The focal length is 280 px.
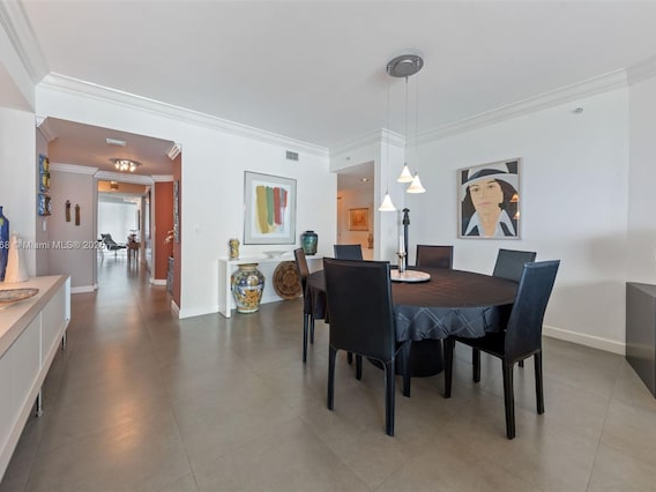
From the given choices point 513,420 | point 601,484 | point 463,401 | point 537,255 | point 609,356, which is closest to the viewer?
point 601,484

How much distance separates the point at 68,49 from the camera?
7.63ft

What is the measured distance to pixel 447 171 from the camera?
13.3 ft

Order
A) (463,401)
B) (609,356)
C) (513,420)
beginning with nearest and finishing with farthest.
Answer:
(513,420) < (463,401) < (609,356)

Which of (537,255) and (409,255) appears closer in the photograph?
(537,255)

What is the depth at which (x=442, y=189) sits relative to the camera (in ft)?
13.5

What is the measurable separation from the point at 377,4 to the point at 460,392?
2766 mm

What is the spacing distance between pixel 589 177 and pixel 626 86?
85 cm

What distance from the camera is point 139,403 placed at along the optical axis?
6.13 feet

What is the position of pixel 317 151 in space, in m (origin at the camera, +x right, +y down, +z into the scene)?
(-0.19, -1.69, 5.01)

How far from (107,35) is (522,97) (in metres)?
4.00

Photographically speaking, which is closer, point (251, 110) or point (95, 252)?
point (251, 110)

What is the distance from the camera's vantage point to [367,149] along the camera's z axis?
449 cm

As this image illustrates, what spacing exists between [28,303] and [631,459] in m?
3.44

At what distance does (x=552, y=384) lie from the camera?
2.15m

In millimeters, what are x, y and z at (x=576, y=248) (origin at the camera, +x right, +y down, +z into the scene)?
(2615, 30, 2944)

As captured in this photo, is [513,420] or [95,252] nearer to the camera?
[513,420]

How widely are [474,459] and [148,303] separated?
15.7 ft

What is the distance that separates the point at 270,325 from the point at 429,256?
84.0 inches

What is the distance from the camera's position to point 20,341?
4.40ft

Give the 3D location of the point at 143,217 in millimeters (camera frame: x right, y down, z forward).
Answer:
(-5422, -836, 8224)

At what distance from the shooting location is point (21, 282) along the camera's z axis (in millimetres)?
2234

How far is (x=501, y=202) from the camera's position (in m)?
3.47
